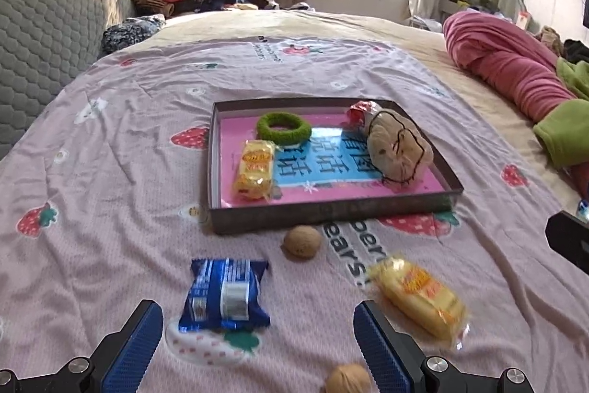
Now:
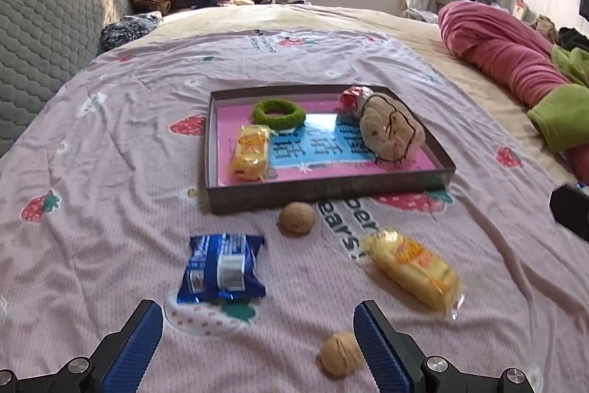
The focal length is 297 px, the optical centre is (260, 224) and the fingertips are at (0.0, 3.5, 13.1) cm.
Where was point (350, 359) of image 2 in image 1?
[354, 392]
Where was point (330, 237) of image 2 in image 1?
[336, 262]
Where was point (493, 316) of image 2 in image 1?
[497, 345]
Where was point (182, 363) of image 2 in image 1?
out of view
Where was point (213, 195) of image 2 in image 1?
[216, 215]
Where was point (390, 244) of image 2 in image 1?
[397, 272]
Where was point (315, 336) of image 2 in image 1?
[319, 366]
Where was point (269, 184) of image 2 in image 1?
[274, 205]
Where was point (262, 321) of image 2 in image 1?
[266, 351]
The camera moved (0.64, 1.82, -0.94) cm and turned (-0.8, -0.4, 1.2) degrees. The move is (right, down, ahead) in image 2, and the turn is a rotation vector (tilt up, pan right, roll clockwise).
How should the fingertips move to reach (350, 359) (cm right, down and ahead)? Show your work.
Match in image 1: (354, 392)
Lens distortion: too large to triangulate
Depth by eye ≈ 18.1 cm
Right of the camera ≈ 6.1 cm
Down from the camera ≈ 9.1 cm
Offset = (right, down, depth) − fingertips = (6.1, 9.1, 18.1) − (0.0, 3.5, 13.1) = (6.1, 5.6, 5.0) cm
Is that point where the fingertips would close? no
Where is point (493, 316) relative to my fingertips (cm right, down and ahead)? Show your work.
Match in image 1: (497, 345)
Lens distortion: too large to triangulate
Depth by eye ≈ 19.6 cm
Right of the camera ≈ 21.0 cm
Down from the camera ≈ 8.3 cm
Offset = (right, down, depth) − fingertips = (21.0, 8.3, 19.6) − (0.0, 3.5, 13.1) = (21.0, 4.8, 6.5) cm
Is that point where the fingertips would close? no
